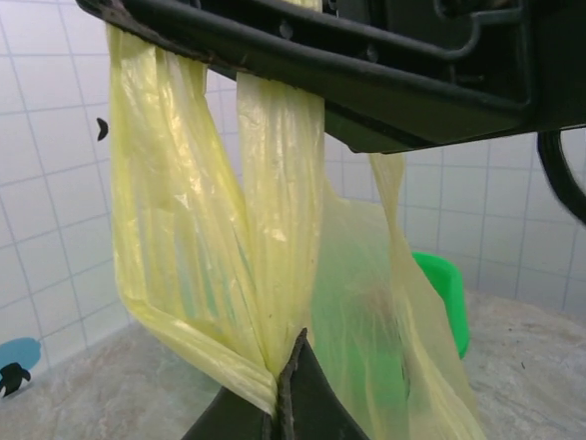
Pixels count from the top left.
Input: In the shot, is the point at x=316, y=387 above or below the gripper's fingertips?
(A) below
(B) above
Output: (A) below
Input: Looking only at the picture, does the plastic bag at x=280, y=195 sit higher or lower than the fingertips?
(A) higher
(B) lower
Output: (A) higher
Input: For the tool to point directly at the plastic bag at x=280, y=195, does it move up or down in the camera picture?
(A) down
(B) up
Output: (B) up
